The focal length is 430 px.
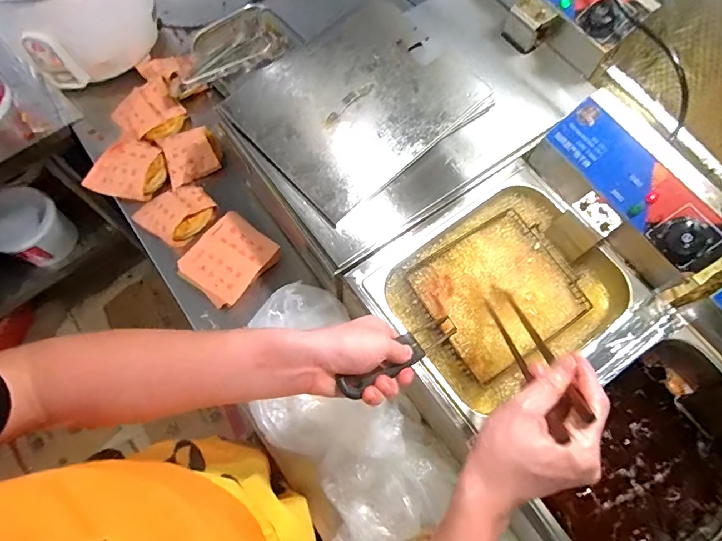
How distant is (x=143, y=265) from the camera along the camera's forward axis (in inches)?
58.22

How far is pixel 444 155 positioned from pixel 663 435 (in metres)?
0.49

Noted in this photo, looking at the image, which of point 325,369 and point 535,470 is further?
point 325,369

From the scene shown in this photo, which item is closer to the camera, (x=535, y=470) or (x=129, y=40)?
(x=535, y=470)

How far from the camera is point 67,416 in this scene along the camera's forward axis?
1.165 feet

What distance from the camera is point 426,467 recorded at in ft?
1.95

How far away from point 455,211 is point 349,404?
1.073 feet

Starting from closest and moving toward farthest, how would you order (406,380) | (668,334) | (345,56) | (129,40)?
(406,380)
(668,334)
(345,56)
(129,40)

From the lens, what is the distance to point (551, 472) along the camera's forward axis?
31.5cm

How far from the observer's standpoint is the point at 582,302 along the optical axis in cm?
59.7

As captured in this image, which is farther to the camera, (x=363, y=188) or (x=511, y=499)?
(x=363, y=188)

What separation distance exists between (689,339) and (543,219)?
24.1 cm

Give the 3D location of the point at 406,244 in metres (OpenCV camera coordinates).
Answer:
(0.065, -0.038, 0.600)

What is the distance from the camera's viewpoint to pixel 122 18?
2.580ft

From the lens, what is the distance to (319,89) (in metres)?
0.63

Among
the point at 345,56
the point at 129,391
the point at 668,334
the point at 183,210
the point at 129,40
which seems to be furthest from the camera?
the point at 129,40

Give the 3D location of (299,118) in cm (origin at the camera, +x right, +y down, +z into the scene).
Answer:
(-8.9, -22.2, 62.0)

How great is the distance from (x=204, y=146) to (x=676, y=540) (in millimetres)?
931

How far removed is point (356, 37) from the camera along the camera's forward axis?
656 millimetres

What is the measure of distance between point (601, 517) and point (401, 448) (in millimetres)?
272

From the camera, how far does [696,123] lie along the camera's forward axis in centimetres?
72.2

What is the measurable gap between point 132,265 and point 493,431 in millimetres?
1449

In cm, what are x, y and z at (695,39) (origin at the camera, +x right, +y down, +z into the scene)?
(51.6, -35.7, 65.3)
